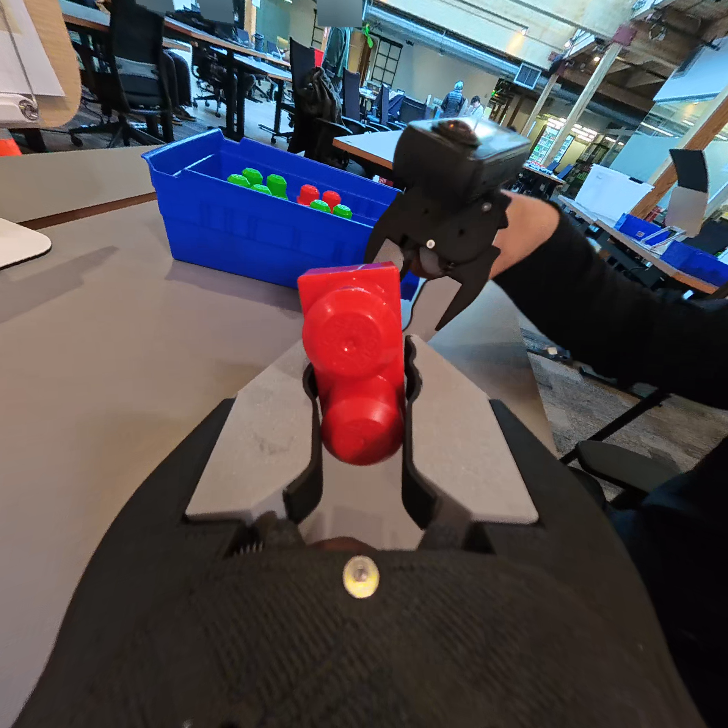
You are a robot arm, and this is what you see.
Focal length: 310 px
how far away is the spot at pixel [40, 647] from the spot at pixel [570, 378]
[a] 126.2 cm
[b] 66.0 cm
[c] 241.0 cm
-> c
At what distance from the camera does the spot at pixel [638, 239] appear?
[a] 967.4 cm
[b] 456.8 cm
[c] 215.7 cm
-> c
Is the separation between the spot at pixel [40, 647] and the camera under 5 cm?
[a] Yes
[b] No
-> b
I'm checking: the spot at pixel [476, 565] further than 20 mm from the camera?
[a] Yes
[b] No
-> a
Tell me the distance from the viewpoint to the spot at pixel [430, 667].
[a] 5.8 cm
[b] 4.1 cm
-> b
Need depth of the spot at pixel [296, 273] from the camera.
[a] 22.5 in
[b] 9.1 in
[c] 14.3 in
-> c
